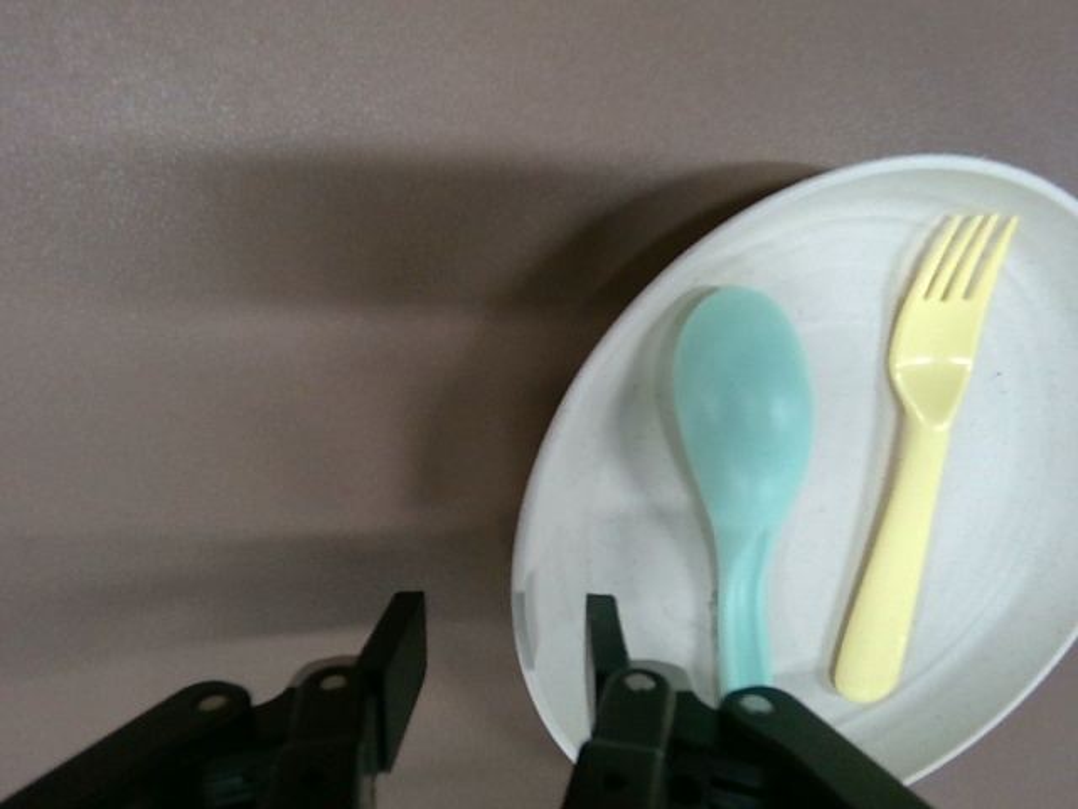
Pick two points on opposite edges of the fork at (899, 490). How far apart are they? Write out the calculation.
Real size ~ 15.3 cm
Endpoints: (846, 696), (971, 215)
Apparent size = sqrt((971 - 846)**2 + (696 - 215)**2) = 497 px
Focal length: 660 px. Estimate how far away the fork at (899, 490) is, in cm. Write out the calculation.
Distance from the camera = focal length * real size / apparent size = 660 * 15.3 / 497 = 20.3 cm
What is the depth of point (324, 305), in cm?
14.5
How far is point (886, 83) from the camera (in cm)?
16.4
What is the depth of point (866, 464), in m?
0.196
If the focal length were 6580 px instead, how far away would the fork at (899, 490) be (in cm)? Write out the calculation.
Distance from the camera = focal length * real size / apparent size = 6580 * 15.3 / 497 = 202.6 cm
